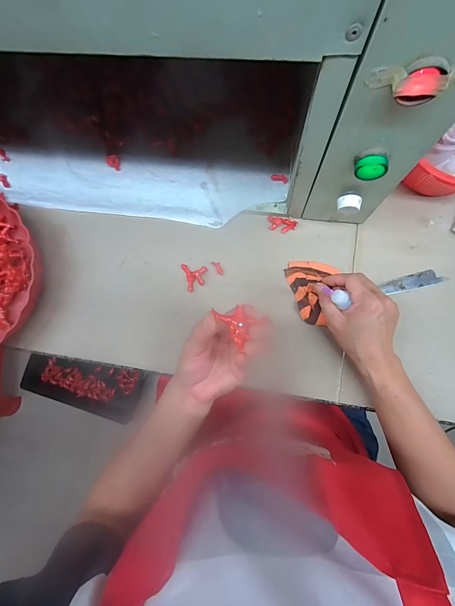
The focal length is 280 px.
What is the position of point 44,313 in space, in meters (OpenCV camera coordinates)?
(-0.270, 0.015, 0.412)

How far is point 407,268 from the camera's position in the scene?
15.04 inches

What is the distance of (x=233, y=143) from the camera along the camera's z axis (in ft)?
1.314

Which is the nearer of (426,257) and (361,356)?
(361,356)

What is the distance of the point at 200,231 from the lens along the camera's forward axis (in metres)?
0.409

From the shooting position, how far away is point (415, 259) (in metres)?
0.382

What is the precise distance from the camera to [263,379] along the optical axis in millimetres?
384

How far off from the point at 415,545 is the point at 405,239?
1.137 ft

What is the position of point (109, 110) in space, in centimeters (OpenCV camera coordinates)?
(-16.9, -27.7, 40.0)

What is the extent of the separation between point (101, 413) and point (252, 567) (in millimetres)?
1105

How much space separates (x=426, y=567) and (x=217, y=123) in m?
0.489

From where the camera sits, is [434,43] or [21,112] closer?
[434,43]

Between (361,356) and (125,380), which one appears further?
(125,380)

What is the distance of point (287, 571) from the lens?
169 millimetres

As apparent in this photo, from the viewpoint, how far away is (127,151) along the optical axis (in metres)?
0.408

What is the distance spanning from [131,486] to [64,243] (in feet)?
1.129

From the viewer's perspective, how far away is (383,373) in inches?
12.42

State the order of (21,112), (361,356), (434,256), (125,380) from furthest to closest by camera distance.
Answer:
1. (125,380)
2. (21,112)
3. (434,256)
4. (361,356)

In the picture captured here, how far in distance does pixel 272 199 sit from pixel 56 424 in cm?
179.1

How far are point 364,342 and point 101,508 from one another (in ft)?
1.158

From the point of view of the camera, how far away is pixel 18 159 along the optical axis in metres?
0.426

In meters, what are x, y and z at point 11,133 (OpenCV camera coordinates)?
(-0.337, -0.264, 0.434)

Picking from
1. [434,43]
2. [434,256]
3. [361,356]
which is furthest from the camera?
[434,256]
